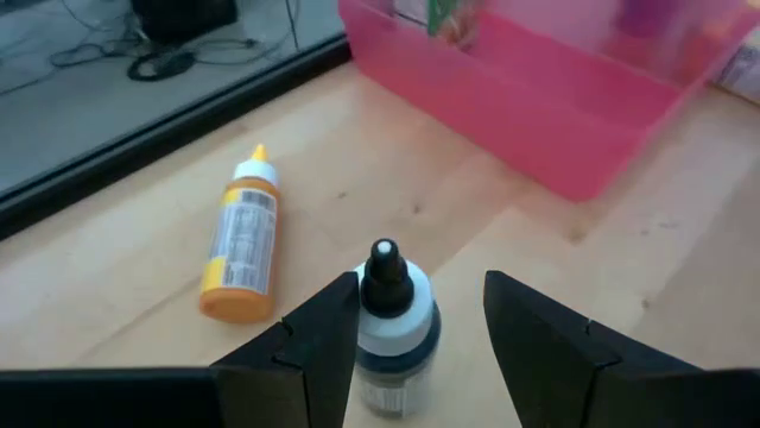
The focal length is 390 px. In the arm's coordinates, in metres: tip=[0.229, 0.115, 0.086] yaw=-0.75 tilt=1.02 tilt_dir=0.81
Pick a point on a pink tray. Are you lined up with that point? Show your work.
Pink tray: at (578, 70)
Where the gripper would land if it went straight down: (419, 285)
Error right in the image ≈ 0.163 m
Error up in the image ≈ 0.255 m
Image right, in the arm's axes = (cos(yaw), sin(yaw)) = (cos(-0.75), sin(-0.75)) = (0.732, -0.682)
Image up, in the arm's axes = (-sin(yaw), cos(yaw)) = (0.682, 0.732)
Move = error right × image right + error up × image up = 0.163 × (0.732, -0.682) + 0.255 × (0.682, 0.732) = (0.293, 0.075) m
Target = tip + move = (0.229, 0.115) + (0.293, 0.075) = (0.522, 0.190) m
Length of the move = √(0.293² + 0.075²) = 0.302 m
Lined up (within 0.02 m)? 0.302 ≥ 0.02, so no
